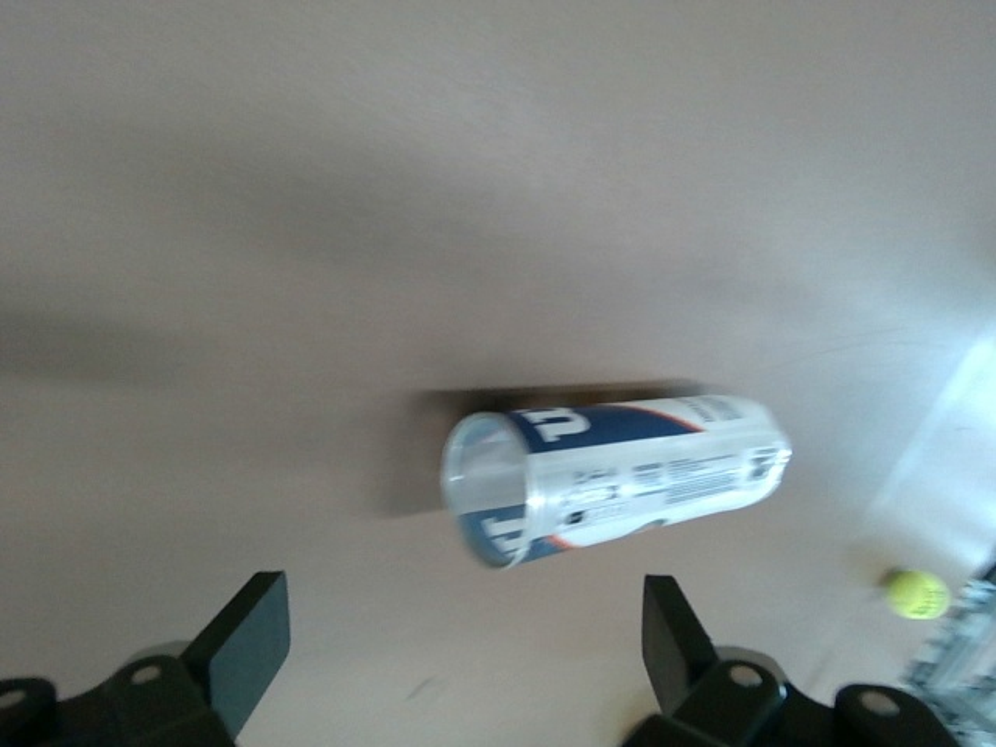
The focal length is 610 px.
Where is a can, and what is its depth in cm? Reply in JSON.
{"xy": [545, 481], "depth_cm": 27.2}
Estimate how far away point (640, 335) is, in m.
0.36
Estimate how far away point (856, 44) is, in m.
0.35
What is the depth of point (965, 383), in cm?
70.2
